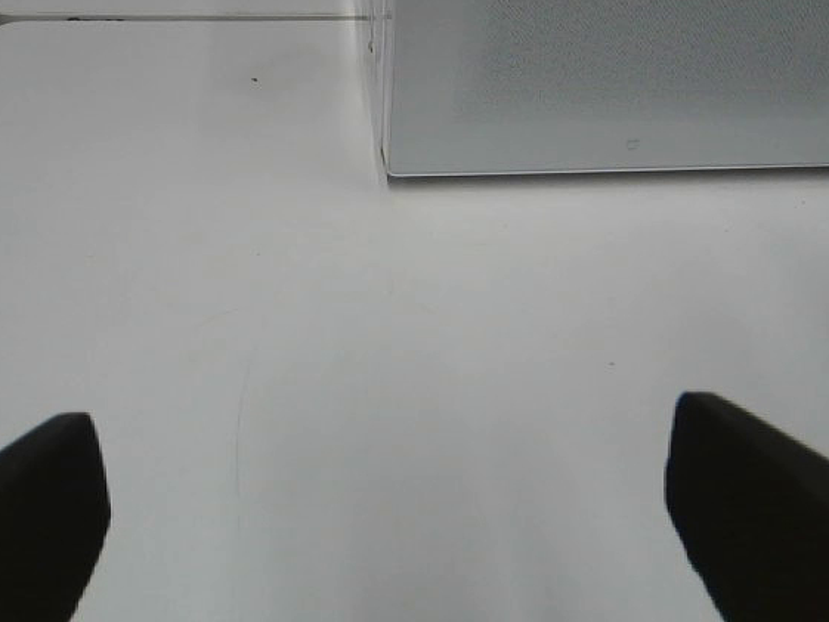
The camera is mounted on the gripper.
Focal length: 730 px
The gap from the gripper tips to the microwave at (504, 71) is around 40.1 centimeters.
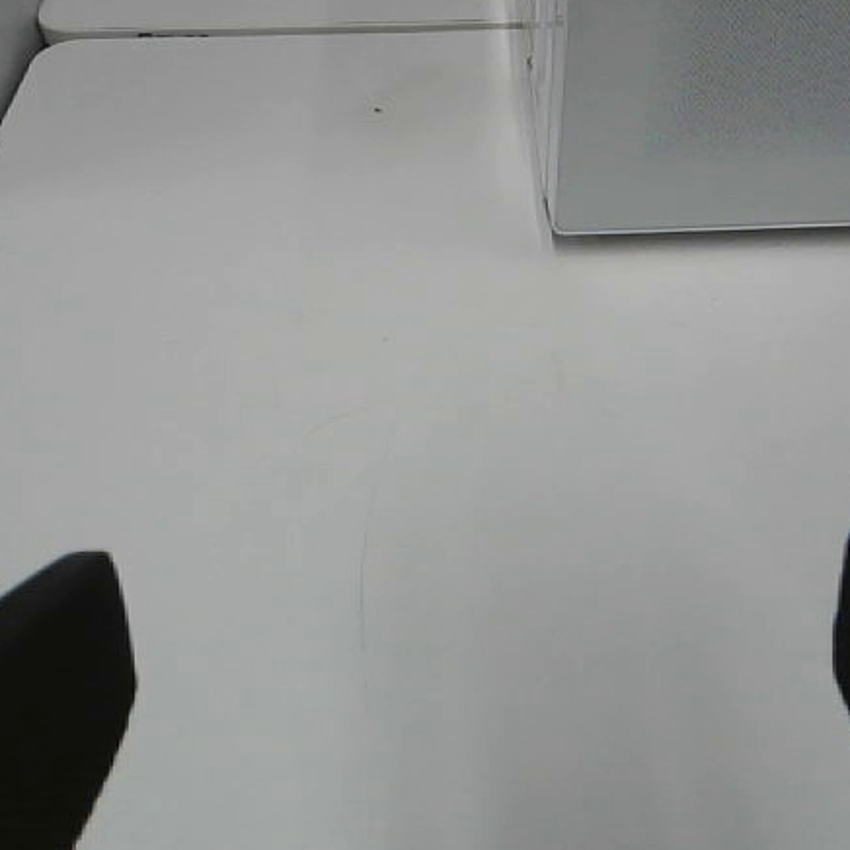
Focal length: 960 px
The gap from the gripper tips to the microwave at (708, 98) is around 40.7 centimeters.
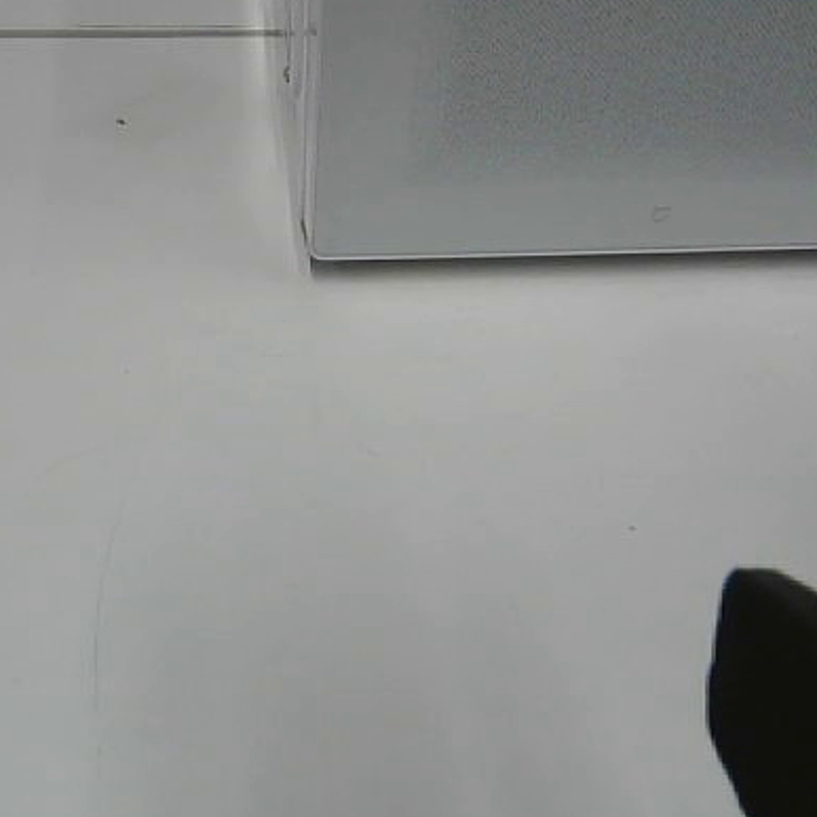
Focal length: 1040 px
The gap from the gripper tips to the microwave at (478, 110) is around 40.2 centimeters.
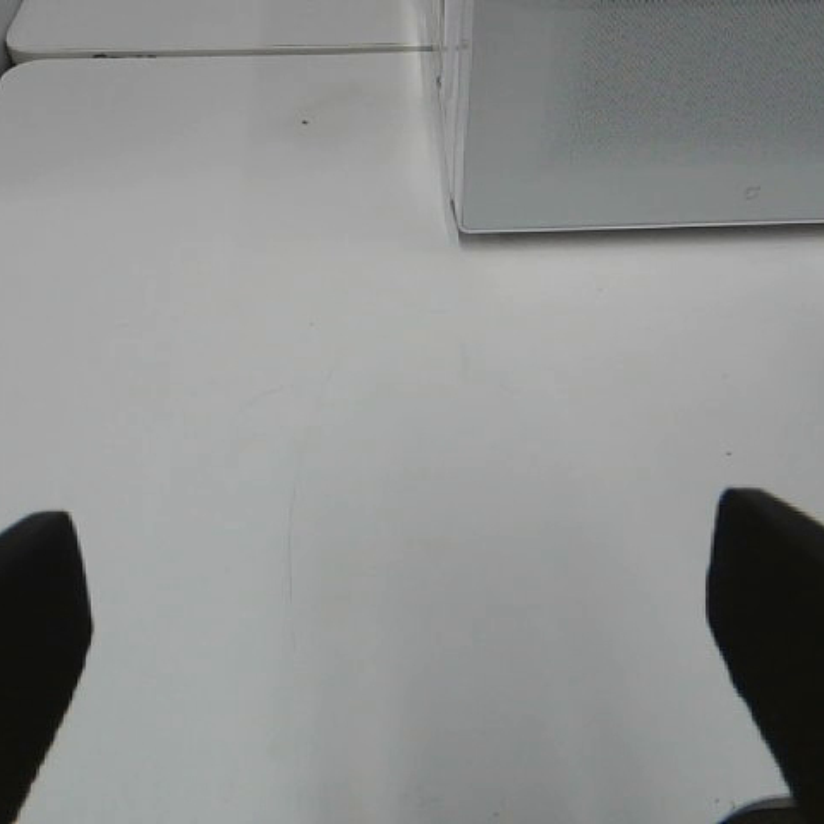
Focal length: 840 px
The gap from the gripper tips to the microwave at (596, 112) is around 40.7 centimeters.
